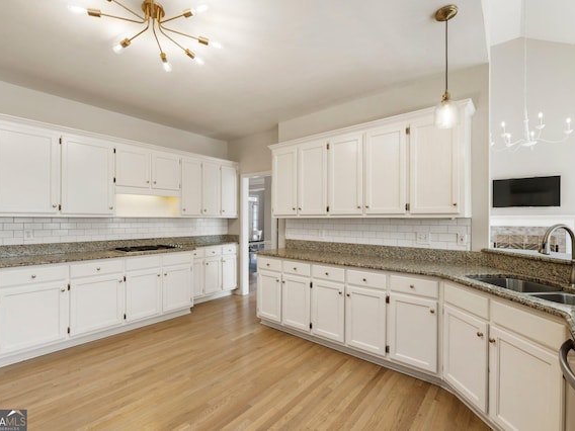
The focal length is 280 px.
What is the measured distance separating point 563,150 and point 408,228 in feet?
15.8

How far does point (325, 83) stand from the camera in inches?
123

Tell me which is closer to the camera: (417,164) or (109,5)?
(109,5)

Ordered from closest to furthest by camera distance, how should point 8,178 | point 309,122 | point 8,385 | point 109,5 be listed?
point 109,5 < point 8,385 < point 8,178 < point 309,122

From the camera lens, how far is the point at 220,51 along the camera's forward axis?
250 centimetres

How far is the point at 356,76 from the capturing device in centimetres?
296

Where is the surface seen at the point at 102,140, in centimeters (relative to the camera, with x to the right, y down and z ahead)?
(-228, -93, 351)

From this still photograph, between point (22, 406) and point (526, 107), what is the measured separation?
8426mm

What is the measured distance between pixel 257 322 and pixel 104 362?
175 cm

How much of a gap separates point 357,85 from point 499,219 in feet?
16.6

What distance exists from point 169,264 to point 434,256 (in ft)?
10.8

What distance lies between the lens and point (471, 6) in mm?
1983

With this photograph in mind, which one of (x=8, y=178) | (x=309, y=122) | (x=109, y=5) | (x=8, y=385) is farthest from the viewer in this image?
(x=309, y=122)

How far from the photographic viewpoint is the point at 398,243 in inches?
125

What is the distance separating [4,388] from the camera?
90.9 inches

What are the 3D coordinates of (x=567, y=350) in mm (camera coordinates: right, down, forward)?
(1137, 549, 1157)

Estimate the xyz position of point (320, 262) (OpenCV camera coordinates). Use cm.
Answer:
(36, 51, 308)

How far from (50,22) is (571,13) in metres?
6.61

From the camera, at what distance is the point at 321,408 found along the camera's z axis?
2.10m

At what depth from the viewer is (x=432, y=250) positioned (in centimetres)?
294

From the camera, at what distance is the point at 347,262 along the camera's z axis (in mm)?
2855

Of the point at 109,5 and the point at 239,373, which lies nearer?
the point at 109,5
